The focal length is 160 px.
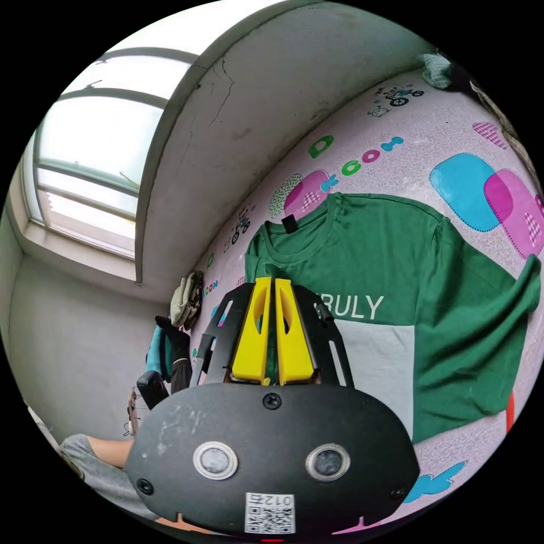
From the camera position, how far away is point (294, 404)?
0.042 m

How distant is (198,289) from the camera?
0.702 meters

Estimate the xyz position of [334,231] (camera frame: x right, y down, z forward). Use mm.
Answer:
(96, -71, 233)

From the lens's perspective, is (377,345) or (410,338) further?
(377,345)

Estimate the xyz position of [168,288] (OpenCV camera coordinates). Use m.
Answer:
(-0.937, 0.106, 1.248)

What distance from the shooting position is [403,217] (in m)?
0.151

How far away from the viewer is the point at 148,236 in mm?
710

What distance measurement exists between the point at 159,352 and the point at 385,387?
98.4cm

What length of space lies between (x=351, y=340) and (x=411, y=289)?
9.2 centimetres

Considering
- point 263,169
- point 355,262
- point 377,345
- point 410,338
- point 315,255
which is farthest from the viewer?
point 263,169

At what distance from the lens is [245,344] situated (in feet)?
0.228

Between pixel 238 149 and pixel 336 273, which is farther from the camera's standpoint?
pixel 238 149

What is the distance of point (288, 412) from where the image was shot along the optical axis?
4.0 centimetres

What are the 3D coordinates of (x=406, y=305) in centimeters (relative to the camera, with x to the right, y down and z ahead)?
(14.1, 3.0, 13.2)

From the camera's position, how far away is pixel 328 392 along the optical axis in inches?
1.77

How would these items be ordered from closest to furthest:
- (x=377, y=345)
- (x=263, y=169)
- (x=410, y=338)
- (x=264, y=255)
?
(x=410, y=338)
(x=377, y=345)
(x=264, y=255)
(x=263, y=169)

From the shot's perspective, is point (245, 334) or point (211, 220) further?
point (211, 220)

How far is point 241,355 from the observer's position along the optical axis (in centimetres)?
6.4

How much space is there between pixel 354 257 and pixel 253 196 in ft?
1.632

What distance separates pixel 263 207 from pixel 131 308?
184.8cm

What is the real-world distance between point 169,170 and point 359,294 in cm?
70.1

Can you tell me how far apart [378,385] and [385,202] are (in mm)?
229

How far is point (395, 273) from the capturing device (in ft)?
0.496
